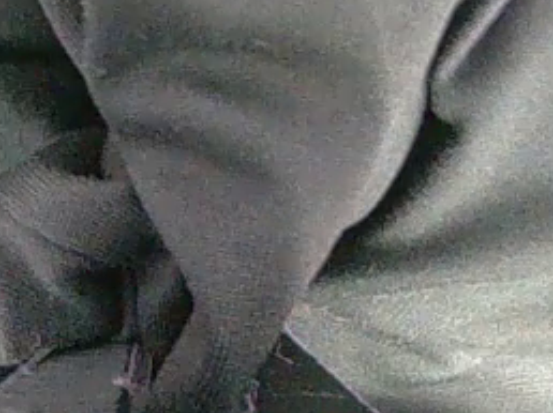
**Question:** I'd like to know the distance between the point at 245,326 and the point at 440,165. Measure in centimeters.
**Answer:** Around 5.8 cm.

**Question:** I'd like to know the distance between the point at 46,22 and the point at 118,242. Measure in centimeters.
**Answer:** Around 3.3 cm.

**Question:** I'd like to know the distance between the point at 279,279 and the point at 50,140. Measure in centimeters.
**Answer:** Around 4.2 cm.

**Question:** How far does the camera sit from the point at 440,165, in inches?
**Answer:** 5.7 in, roughly.

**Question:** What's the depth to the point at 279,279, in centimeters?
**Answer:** Somewhere near 10.3 cm.

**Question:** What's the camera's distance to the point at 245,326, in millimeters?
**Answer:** 99 mm or so.

